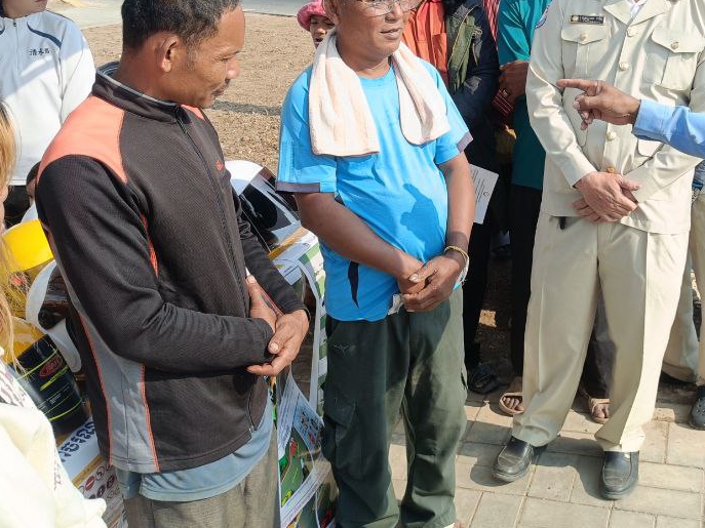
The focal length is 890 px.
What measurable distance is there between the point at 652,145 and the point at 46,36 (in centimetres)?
271

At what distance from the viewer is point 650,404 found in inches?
128

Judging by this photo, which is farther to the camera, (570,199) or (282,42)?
(282,42)

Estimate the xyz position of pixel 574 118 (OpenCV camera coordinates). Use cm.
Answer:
(80, -52, 312)

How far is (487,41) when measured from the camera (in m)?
3.68

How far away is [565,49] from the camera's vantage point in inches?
122

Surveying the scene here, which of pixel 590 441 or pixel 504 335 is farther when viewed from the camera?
pixel 504 335

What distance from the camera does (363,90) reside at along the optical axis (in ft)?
8.53

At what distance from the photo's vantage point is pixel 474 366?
407 centimetres

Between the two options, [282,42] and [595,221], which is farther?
[282,42]

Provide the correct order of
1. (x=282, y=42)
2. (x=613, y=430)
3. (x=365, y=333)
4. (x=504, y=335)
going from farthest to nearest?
(x=282, y=42)
(x=504, y=335)
(x=613, y=430)
(x=365, y=333)

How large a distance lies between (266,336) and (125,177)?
0.51 metres

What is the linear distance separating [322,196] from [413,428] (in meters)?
0.89

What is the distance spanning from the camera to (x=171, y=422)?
205cm

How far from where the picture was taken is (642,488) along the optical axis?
10.7ft

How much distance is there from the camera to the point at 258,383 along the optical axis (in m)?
2.24

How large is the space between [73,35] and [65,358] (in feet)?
7.06

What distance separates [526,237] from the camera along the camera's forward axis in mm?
3796

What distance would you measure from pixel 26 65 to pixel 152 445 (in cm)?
254

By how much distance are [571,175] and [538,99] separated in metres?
0.32

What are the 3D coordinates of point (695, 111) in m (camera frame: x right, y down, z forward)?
(1.20, -0.53, 2.99)

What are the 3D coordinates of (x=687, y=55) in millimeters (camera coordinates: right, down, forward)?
(1159, -719, 2940)

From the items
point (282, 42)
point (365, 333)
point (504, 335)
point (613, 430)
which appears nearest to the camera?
point (365, 333)
